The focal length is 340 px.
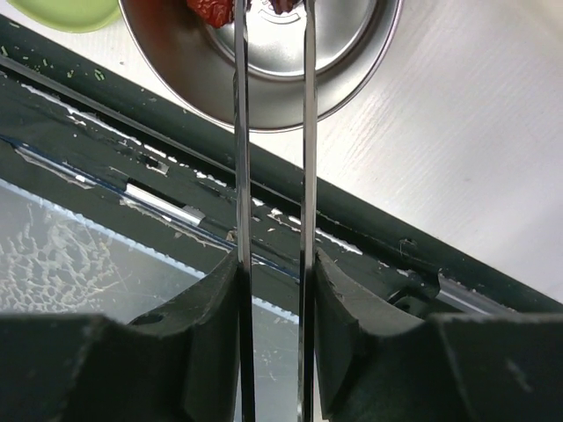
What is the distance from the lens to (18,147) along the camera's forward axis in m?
0.29

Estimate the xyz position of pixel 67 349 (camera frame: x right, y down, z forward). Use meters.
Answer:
(-0.020, 0.013, 0.032)

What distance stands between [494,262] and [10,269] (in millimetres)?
533

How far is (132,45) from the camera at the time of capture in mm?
218

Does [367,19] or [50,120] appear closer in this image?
[367,19]

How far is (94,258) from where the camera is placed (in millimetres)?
372

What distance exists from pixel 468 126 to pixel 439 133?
0.02 metres

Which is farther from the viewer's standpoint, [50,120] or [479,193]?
[50,120]

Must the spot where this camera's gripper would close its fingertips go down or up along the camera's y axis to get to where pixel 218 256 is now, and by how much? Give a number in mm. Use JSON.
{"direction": "down", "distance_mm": 24}

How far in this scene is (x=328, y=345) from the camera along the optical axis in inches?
3.27

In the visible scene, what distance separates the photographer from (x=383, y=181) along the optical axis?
0.24 metres

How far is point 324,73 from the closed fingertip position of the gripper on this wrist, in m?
0.11

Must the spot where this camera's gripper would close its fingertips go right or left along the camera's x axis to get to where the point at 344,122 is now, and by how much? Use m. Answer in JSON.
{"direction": "right", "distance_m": 0.042}

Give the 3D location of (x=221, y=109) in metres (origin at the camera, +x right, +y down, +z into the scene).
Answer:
(-0.031, -0.053, 0.176)

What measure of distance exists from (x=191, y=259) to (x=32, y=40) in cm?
21.3

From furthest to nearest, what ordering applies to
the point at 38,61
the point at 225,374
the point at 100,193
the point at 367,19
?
the point at 100,193 → the point at 38,61 → the point at 367,19 → the point at 225,374

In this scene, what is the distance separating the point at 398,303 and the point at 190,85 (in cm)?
24.6

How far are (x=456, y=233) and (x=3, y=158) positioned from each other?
1.267ft

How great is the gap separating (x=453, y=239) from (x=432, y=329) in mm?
252

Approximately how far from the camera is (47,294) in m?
0.45

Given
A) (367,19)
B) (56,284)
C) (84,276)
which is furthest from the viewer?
(56,284)

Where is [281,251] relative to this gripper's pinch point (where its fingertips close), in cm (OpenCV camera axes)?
(0.2, 1.8, 15.6)

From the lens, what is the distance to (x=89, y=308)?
1.459 ft

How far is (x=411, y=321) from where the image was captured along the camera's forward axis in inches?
2.73

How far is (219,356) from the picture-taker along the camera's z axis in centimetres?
7.5

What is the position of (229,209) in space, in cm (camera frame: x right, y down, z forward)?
(-4.4, -0.2, 28.9)

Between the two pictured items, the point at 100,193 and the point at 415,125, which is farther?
the point at 100,193
